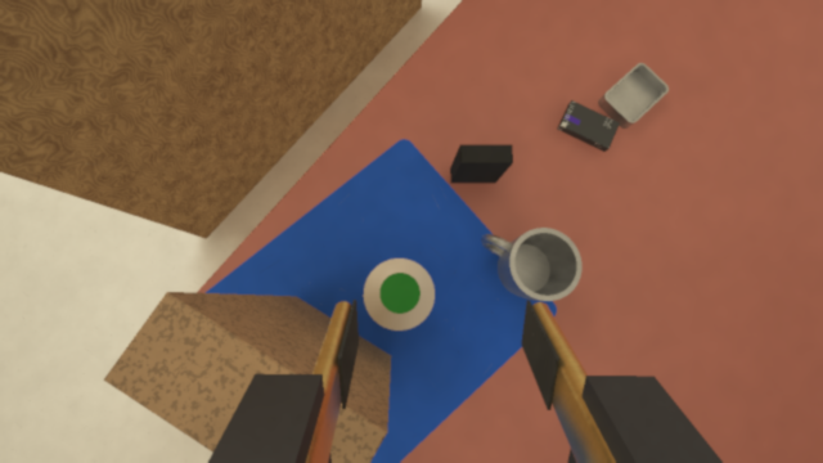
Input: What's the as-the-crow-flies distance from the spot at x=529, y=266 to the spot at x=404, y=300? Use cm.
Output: ~19.7 centimetres.
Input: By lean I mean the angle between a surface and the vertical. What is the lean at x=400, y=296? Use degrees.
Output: ~90 degrees.
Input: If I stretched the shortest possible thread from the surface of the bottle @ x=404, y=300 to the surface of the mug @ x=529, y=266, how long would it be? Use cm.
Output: ~7.1 centimetres.
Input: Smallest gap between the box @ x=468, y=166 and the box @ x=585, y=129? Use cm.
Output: ~9.1 centimetres.
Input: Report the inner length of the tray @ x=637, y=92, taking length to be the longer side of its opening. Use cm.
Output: ~6.5 centimetres.
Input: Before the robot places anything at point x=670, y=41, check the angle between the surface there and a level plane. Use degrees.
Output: ~0 degrees.
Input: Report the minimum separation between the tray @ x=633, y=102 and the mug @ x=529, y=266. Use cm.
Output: ~17.8 centimetres.
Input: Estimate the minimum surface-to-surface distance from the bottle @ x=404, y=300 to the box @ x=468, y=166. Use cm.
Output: ~10.9 centimetres.
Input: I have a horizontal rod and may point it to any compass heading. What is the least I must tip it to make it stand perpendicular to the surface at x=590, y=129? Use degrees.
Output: ~90 degrees.
